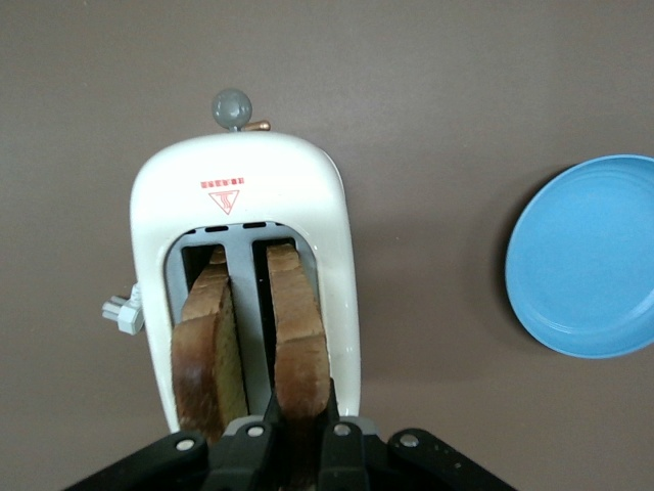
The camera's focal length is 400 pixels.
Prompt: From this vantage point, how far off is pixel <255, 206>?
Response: 8.7 inches

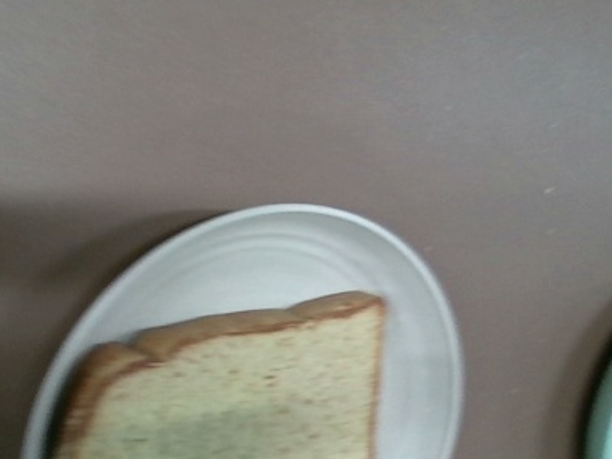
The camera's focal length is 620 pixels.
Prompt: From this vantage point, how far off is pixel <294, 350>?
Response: 10.1 inches

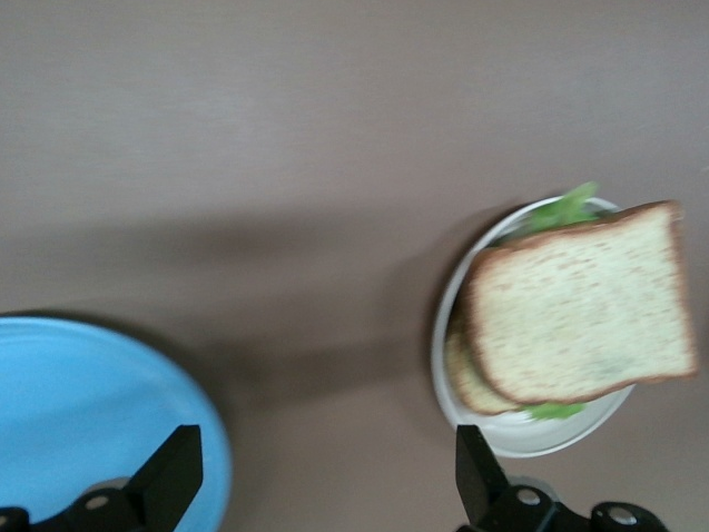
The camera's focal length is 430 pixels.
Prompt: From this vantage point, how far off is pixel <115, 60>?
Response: 8.7 inches

